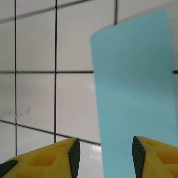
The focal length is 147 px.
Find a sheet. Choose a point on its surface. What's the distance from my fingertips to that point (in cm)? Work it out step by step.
Where the fingertips would meet: at (106, 144), depth ≈ 9.3 cm
Sheet: at (136, 85), depth ≈ 17.8 cm
Forward = object depth - fingertip depth = 17.8 - 9.3 = 8.5 cm
Right of the fingertips ≈ 3.9 cm
Down from the fingertips ≈ -4.0 cm
Distance = √(forward² + right² + down²) = √(8.5² + 3.9² + (-4.0)²) = 10.2 cm
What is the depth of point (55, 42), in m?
0.230
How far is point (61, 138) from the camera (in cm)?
23.4
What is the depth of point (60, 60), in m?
0.227
